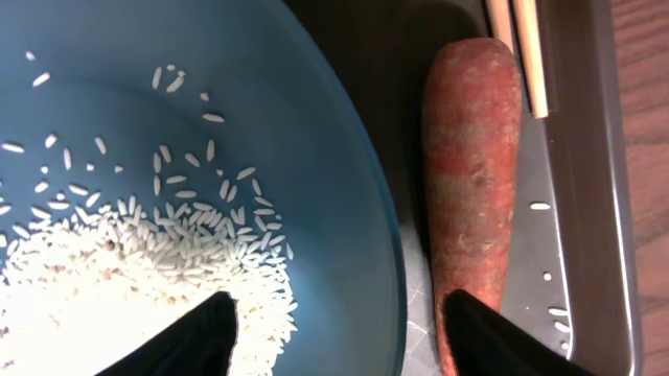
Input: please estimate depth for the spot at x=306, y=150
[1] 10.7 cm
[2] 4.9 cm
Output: [1]
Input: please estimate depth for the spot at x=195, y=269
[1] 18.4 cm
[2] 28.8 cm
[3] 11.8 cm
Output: [3]
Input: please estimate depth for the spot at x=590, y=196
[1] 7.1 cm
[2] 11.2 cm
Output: [2]
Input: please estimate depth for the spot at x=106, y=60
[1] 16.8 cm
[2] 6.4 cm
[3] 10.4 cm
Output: [3]
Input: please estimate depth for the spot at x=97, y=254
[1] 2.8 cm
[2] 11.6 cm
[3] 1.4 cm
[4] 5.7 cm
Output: [2]
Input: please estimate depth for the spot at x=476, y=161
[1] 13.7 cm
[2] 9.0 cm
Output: [2]
